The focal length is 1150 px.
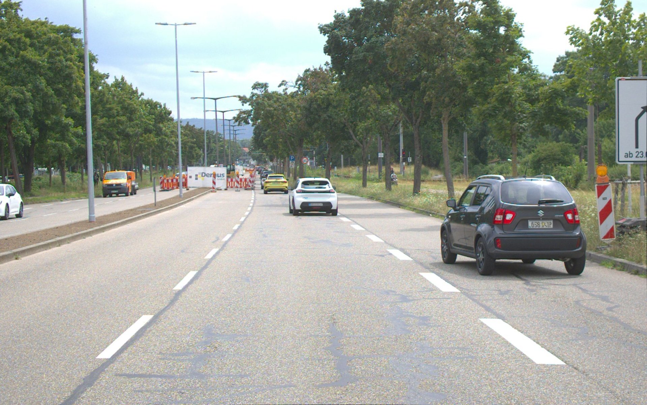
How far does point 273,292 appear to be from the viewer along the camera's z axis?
1533cm

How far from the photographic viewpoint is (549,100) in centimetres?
3626

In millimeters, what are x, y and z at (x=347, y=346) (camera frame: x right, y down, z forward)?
(246, 1351, 10654)

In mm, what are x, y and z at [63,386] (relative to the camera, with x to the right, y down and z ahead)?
(-1918, 1389, 8597)

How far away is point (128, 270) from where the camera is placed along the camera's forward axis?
1893 cm

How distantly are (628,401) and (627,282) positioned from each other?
9185 mm

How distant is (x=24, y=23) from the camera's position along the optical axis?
239 feet

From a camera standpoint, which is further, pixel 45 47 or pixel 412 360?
pixel 45 47

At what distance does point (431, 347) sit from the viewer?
422 inches

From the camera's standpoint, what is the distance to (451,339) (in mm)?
11309

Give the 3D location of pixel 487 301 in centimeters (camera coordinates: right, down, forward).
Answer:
(211, 130, 1465)

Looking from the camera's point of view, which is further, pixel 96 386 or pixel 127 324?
pixel 127 324

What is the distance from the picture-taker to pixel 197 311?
44.1 feet

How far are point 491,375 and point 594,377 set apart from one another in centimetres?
82

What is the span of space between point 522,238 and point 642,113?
565 cm

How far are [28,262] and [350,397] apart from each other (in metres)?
13.2

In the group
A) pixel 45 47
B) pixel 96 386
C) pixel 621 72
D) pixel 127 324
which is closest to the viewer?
pixel 96 386

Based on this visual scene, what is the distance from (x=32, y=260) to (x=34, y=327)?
360 inches

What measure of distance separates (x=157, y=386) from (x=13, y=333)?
3.49 meters

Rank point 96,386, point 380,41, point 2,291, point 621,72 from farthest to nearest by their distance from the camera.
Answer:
point 380,41 > point 621,72 > point 2,291 > point 96,386

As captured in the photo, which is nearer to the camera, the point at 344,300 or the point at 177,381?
the point at 177,381

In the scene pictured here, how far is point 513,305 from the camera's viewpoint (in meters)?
14.2

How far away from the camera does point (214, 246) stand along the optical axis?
2469 cm
